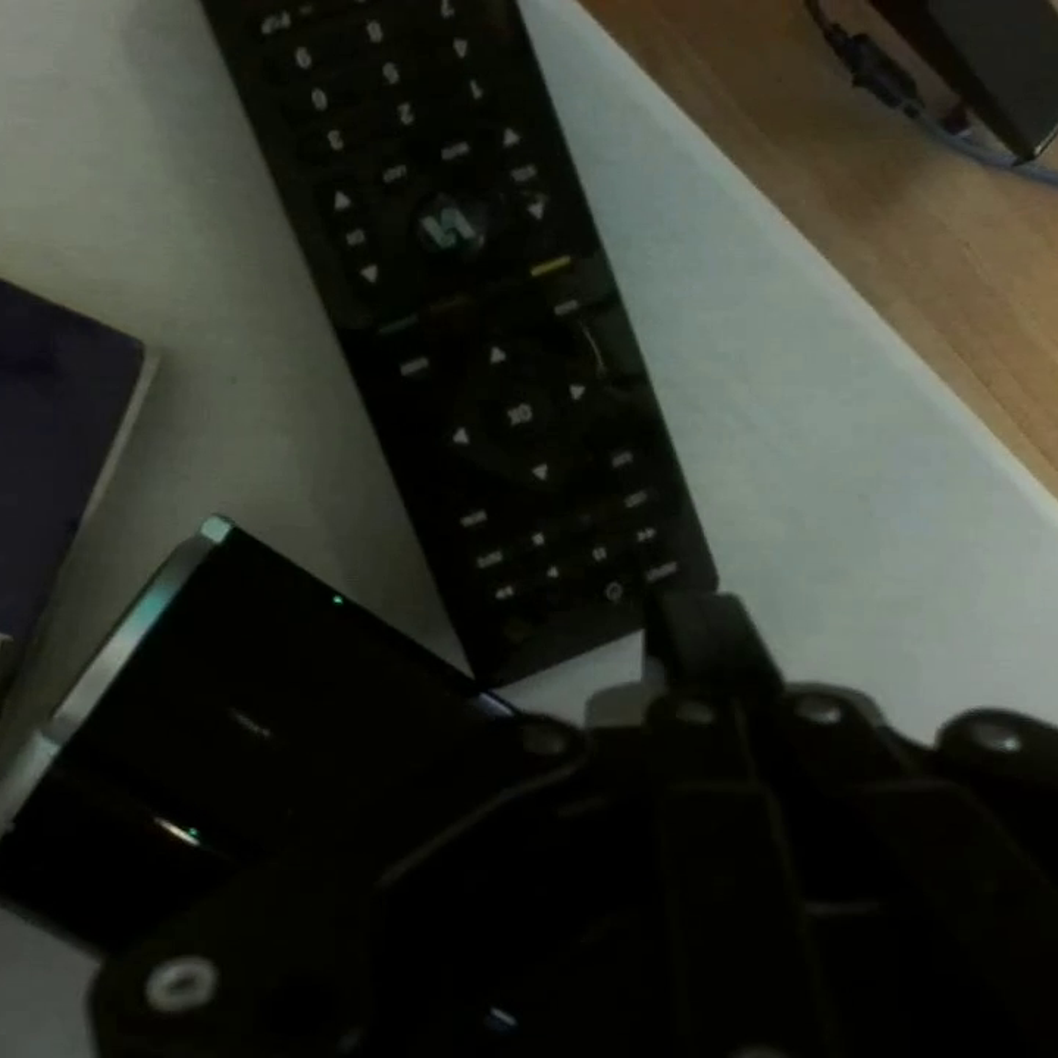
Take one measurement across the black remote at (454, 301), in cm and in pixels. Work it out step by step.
Physical size ~ 5.3 cm
Endpoints: (342, 346), (600, 243)
Size in pixels = sqrt((600 - 342)**2 + (346 - 243)**2) = 278 px
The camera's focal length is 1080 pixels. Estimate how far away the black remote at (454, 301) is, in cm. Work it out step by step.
Depth = focal length * physical size / size in pixels = 1080 * 5.3 / 278 = 20.6 cm
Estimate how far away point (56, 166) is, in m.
0.22
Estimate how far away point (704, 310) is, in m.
0.24
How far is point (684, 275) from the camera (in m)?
0.24
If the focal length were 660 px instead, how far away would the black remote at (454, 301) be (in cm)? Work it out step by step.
Depth = focal length * physical size / size in pixels = 660 * 5.3 / 278 = 12.6 cm
